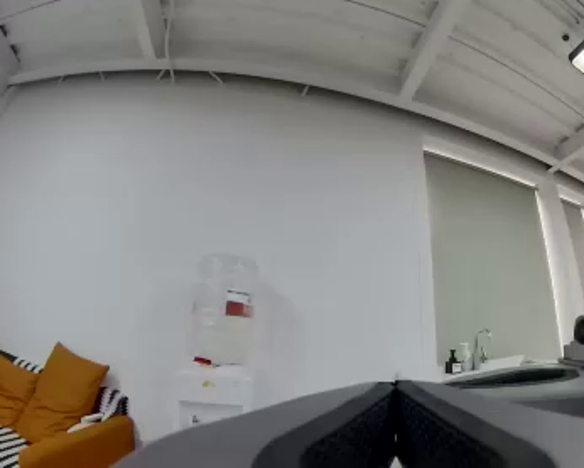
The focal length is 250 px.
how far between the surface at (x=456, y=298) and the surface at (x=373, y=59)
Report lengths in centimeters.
Roughly 191.7 centimeters
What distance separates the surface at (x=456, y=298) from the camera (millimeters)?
Roughly 1447 millimeters
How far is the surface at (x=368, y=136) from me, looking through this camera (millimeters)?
Roughly 1817 millimeters
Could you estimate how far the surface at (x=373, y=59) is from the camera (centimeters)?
Roughly 173.0 centimeters
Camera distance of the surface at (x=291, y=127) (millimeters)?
Roughly 1817 millimeters
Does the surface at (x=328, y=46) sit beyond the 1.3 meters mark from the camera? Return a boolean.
True
